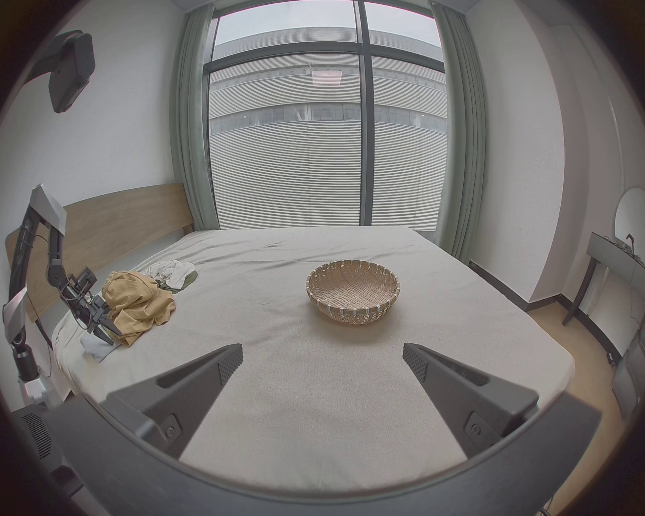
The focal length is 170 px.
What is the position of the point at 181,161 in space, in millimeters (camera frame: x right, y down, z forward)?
(-1224, -848, 1136)

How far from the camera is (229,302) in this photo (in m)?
0.531

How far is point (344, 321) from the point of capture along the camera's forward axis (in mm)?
411

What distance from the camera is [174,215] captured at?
116.9 cm

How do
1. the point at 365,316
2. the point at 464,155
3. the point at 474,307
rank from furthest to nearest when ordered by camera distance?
the point at 464,155, the point at 474,307, the point at 365,316

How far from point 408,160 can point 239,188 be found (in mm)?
1481

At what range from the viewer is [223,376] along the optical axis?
0.233 feet

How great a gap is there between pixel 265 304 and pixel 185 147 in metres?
1.562

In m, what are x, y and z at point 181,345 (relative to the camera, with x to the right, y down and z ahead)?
(-0.376, 0.234, 0.357)

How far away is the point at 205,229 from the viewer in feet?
4.718

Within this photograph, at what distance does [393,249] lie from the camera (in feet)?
2.994

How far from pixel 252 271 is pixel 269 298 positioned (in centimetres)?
22.4

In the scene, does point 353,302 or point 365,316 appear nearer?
point 365,316

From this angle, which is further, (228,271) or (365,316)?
(228,271)

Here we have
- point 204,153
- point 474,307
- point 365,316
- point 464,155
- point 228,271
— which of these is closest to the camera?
point 365,316

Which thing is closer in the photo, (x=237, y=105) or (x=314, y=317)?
(x=314, y=317)

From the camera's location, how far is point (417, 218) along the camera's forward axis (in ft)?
4.657

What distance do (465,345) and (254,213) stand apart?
1.638 meters

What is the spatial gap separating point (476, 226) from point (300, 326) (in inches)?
68.80

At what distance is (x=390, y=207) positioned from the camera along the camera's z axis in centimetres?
139.5

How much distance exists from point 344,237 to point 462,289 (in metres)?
0.751

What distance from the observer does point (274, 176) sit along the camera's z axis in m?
1.391

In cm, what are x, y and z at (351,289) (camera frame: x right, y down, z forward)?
(10.1, 10.5, 58.5)
